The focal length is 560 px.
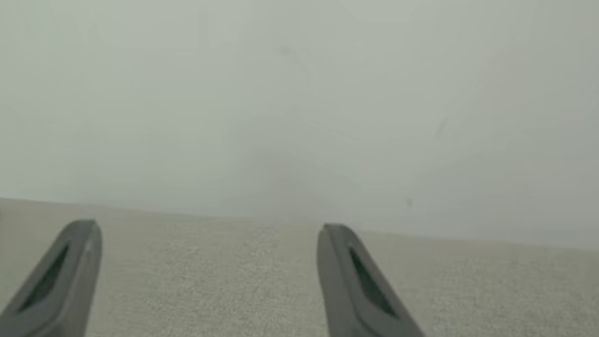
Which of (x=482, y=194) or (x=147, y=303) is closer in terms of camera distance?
(x=147, y=303)

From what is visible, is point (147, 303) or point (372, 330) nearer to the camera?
point (372, 330)

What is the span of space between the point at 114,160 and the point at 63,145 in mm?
87

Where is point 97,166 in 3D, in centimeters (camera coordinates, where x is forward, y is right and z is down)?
(77.0, -29.3, -0.5)

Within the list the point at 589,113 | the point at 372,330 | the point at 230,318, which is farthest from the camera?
the point at 589,113

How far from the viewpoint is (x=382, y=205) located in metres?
0.675

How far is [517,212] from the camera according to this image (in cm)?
63.6

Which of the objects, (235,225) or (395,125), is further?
(395,125)

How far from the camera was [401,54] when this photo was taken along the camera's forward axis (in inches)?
23.91

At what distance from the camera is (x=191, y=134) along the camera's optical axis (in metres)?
0.709

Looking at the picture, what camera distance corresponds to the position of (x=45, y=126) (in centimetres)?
77.2

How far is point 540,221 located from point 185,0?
1.531 ft

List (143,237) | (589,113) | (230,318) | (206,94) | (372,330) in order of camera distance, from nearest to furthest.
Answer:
(372,330) < (230,318) < (143,237) < (589,113) < (206,94)

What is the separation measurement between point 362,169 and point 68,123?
0.417m

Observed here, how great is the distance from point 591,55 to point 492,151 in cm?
12.5

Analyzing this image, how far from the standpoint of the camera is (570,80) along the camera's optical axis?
1.885ft

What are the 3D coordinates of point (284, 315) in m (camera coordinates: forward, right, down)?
(0.295, -0.008, 0.079)

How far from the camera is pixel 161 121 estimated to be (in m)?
0.714

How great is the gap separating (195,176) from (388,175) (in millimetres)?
250

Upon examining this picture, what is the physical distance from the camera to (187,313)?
0.298 metres

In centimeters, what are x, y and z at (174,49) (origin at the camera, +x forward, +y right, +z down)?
(67.2, -15.5, -14.7)

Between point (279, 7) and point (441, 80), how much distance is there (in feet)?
0.624

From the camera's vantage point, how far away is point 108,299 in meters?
0.312
